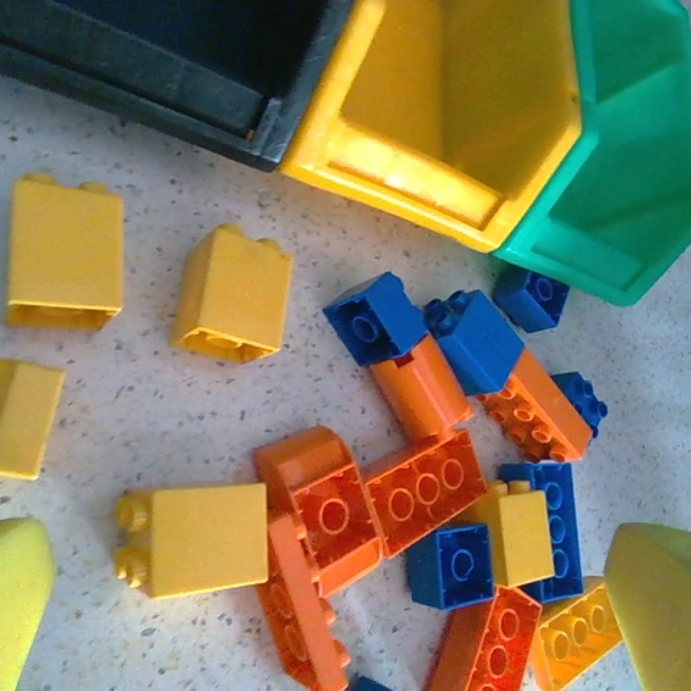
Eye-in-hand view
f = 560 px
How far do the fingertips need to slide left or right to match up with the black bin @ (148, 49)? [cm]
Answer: Should be 6.1cm left.
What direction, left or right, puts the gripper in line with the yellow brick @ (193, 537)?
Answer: Left, that's it.
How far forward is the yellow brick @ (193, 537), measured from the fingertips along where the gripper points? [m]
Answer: Approx. 0.058m.
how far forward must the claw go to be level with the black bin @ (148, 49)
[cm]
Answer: About 14.1cm along the axis.
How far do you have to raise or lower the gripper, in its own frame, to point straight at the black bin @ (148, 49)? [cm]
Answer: Go 7.6cm up.
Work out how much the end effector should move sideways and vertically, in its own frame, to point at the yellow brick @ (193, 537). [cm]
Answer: Go 4.1cm left and 5.8cm down.
